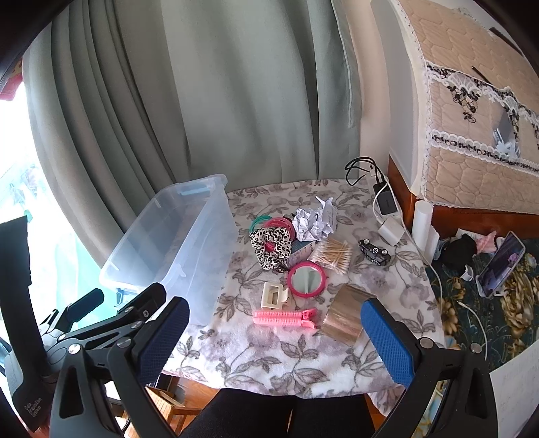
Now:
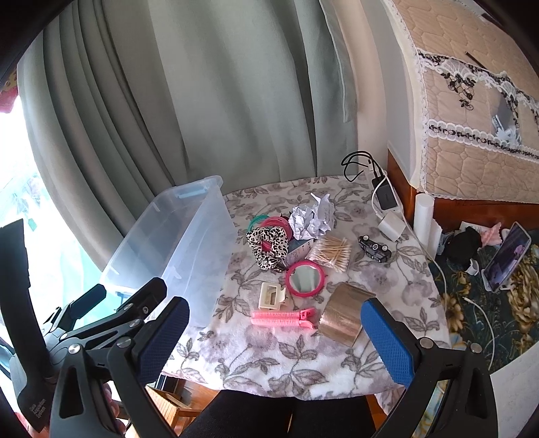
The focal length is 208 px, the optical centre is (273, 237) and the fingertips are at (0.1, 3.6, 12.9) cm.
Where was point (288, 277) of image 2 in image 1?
[290, 277]
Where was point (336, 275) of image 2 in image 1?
[336, 276]
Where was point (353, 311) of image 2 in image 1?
[354, 311]
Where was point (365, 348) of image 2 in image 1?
[365, 347]
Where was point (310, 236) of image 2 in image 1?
[313, 238]
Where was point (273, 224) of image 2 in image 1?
[276, 225]
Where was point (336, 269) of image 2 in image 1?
[337, 271]
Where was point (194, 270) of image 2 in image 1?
[198, 268]
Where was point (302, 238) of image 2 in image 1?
[305, 240]
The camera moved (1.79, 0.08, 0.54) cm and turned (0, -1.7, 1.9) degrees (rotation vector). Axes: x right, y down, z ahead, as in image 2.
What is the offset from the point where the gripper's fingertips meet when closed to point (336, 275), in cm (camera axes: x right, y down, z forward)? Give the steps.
Same point in image 1: (336, 276)
Lens distortion: small
With the camera's turn undone = (336, 276) rotated by (0, 1.7, -1.9) degrees = (344, 274)
Disparity in x = 344 - 336 = 8 px, too small to triangulate
Depth by eye ~ 37.0 cm
Right of the camera ~ 11.7 cm
Down from the camera ~ 7.0 cm
Offset = (right, down, depth) - fingertips = (11.7, 7.0, 37.0) - (0.1, 3.6, 12.9) = (11.6, 3.4, 24.1) cm
Between the fingers? no
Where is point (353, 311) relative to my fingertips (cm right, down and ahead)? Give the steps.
Same point in image 1: (354, 311)
Lens distortion: too large to triangulate
Depth by eye ~ 23.7 cm
Right of the camera ~ 10.2 cm
Down from the camera ~ 9.3 cm
Offset = (right, down, depth) - fingertips = (10.2, 9.3, 23.7) - (0.1, 3.6, 12.9) = (10.1, 5.7, 10.8) cm
Between the fingers? no
